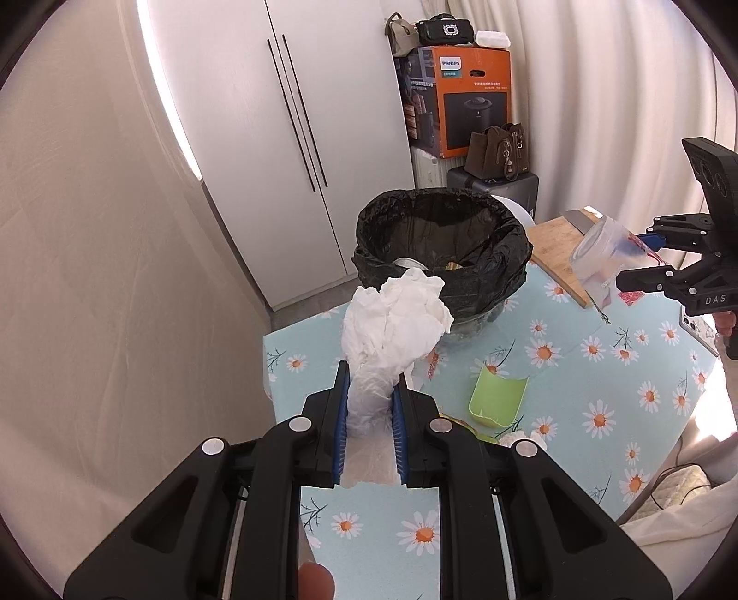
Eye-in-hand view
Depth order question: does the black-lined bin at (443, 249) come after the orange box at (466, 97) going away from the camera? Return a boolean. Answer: False
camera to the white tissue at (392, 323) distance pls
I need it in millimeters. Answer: 114 millimeters.
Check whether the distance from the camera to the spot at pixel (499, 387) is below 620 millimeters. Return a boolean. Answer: True
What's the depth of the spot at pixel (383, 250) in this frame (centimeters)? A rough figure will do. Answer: 51 centimeters.
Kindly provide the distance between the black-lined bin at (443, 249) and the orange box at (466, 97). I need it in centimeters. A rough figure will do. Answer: 89 centimeters.
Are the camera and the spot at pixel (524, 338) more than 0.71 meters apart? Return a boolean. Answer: False
